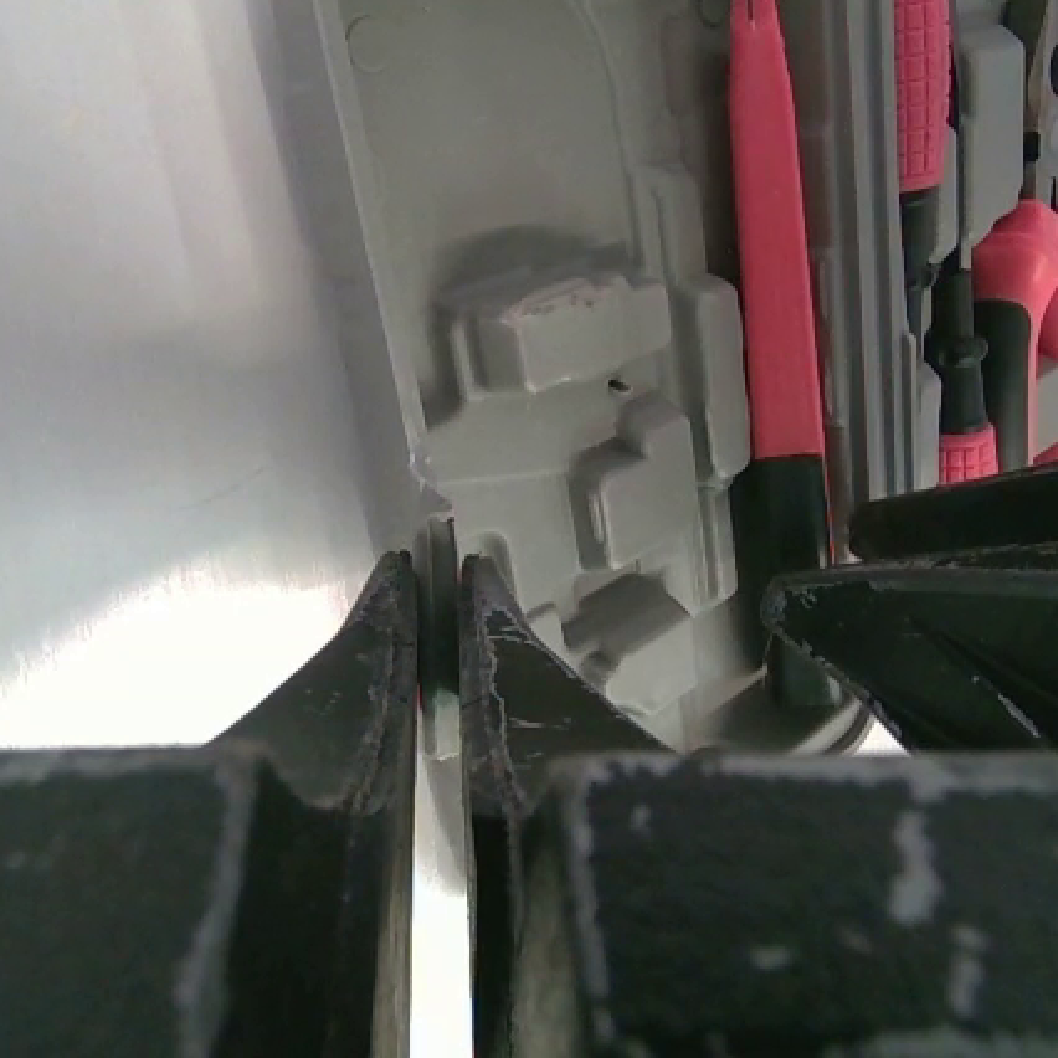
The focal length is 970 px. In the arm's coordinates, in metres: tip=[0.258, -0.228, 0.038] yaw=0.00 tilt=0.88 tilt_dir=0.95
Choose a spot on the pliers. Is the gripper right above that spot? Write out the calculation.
Pliers: at (1034, 264)
Spot straight below the gripper: (344, 541)
Gap right in the image ≈ 0.194 m
Gap up in the image ≈ 0.049 m
Image right, in the arm's axes = (cos(yaw), sin(yaw)) = (cos(0.00), sin(0.00)) = (1.000, 0.000)
Image up, in the arm's axes = (-sin(yaw), cos(yaw)) = (0.000, 1.000)
Move = gap right × image right + gap up × image up = 0.194 × (1.000, 0.000) + 0.049 × (0.000, 1.000) = (0.194, 0.049) m
Goal = tip + move = (0.258, -0.228) + (0.194, 0.049) = (0.452, -0.179) m
Length of the move = √(0.194² + 0.049²) = 0.200 m
Lined up (within 0.02 m)? 0.200 ≥ 0.02, so no
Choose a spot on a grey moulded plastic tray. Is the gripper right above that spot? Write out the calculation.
Grey moulded plastic tray: at (505, 38)
Spot straight below the gripper: (344, 541)
Gap right in the image ≈ 0.031 m
Gap up in the image ≈ 0.087 m
Image right, in the arm's axes = (cos(yaw), sin(yaw)) = (cos(0.00), sin(0.00)) = (1.000, 0.000)
Image up, in the arm's axes = (-sin(yaw), cos(yaw)) = (0.000, 1.000)
Move = gap right × image right + gap up × image up = 0.031 × (1.000, 0.000) + 0.087 × (0.000, 1.000) = (0.031, 0.087) m
Goal = tip + move = (0.258, -0.228) + (0.031, 0.087) = (0.289, -0.141) m
Length of the move = √(0.031² + 0.087²) = 0.092 m
Lined up (within 0.02 m)? 0.092 ≥ 0.02, so no
